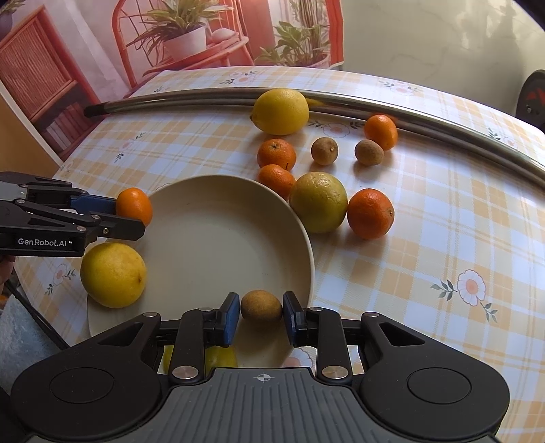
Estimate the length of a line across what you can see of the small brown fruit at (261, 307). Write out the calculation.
Physical size ≈ 2.0 cm
Edge pixels: (261, 289), (261, 324)
Size in pixels = 324 - 289 = 35 px
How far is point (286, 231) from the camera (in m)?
0.192
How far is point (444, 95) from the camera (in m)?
0.284
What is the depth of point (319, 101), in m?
0.273
